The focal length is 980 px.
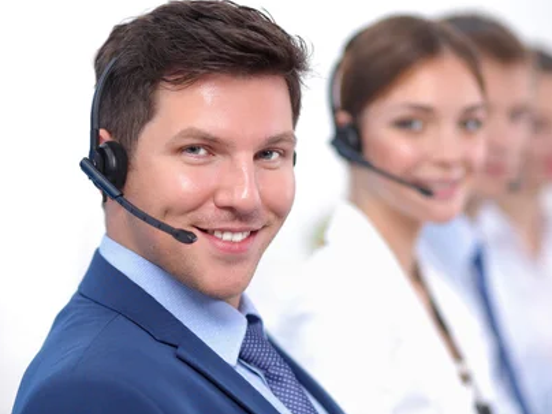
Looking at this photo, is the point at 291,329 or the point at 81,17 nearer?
the point at 291,329

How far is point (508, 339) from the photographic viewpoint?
1855mm

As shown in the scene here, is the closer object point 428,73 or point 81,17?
point 428,73

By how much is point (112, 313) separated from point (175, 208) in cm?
12

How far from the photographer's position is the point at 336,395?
1.29 meters

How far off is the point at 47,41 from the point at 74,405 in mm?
1008

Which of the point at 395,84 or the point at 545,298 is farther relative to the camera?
the point at 545,298

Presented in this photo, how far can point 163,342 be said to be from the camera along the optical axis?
908mm

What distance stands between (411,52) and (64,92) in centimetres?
60

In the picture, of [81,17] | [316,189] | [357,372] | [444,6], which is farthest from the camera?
[444,6]

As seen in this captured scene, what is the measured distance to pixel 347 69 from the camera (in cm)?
147

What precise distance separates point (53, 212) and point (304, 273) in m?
0.50

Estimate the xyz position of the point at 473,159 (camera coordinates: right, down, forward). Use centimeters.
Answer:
(31, -7, 154)

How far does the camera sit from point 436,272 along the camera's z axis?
1693 mm

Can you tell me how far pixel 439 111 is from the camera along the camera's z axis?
1.46m

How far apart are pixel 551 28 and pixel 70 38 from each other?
1.94m

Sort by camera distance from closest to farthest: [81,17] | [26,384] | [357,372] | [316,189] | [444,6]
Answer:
[26,384] → [357,372] → [81,17] → [316,189] → [444,6]

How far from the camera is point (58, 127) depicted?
1647 millimetres

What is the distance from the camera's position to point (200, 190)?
942mm

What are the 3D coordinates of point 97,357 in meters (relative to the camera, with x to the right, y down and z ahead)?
(-0.15, 0.13, 0.84)

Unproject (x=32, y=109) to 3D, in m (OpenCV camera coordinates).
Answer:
(-0.41, -0.16, 1.64)

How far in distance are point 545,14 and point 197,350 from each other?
250 centimetres

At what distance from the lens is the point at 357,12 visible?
2.01 m
